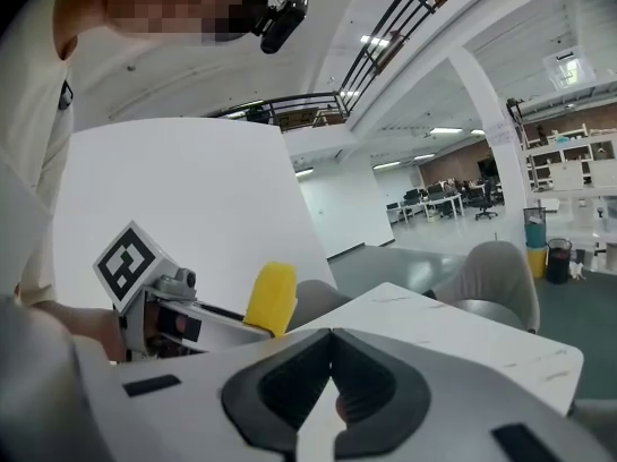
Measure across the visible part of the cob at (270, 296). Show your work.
Physical size ≈ 4.8 cm
Endpoints: (251, 291), (296, 304)
Size in pixels = √((296 - 251)² + (304 - 291)²) = 47 px
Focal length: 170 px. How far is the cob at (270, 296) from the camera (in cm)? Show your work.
Depth = focal length · physical size / size in pixels = 170 · 4.8 / 47 = 17.4 cm
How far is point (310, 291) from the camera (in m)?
0.927
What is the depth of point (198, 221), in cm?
106.4
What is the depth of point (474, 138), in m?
3.913
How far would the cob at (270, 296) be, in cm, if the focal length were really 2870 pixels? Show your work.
Depth = focal length · physical size / size in pixels = 2870 · 4.8 / 47 = 293.1 cm
